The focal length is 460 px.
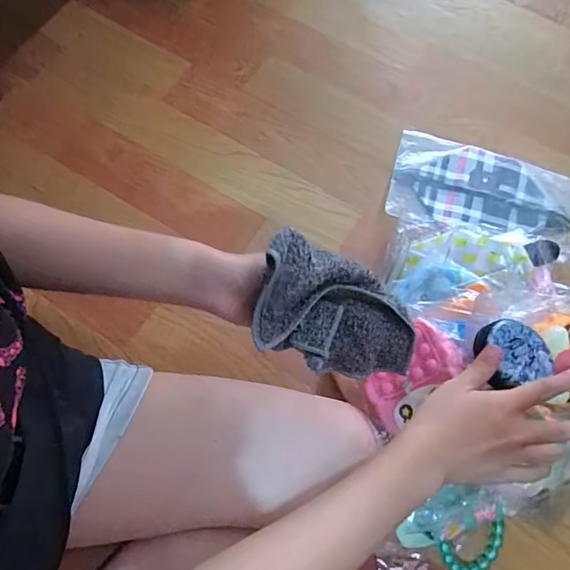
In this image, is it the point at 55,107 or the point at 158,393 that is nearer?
the point at 158,393

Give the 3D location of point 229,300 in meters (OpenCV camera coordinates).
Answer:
(-0.043, 0.012, 0.359)

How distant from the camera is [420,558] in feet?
1.67

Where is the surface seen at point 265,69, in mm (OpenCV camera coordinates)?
(-30, -334, 716)

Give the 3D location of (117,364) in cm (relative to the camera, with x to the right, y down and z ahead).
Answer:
(-17.9, 8.5, 49.2)

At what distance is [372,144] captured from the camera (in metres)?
0.67

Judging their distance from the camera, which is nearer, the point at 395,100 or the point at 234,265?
the point at 234,265

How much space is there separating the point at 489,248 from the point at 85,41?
26.33 inches

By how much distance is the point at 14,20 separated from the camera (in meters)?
0.77

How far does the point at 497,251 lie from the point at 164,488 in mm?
452

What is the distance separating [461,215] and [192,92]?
0.44 m

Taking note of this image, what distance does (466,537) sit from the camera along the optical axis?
0.51 metres

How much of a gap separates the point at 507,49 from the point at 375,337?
610 mm

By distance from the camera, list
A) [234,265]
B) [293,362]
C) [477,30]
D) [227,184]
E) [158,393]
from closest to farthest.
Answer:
[234,265] < [158,393] < [293,362] < [227,184] < [477,30]

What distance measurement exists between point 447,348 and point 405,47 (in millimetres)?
528

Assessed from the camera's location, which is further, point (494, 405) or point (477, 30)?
point (477, 30)

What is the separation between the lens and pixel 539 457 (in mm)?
365

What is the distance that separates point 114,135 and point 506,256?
0.55m

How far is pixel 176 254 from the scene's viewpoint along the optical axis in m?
0.36

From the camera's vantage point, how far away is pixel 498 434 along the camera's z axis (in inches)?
14.00

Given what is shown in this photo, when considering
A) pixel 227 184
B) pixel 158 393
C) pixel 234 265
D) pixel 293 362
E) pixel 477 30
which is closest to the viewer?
pixel 234 265

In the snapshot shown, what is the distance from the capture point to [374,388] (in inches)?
18.72

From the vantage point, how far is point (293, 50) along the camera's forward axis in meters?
0.72
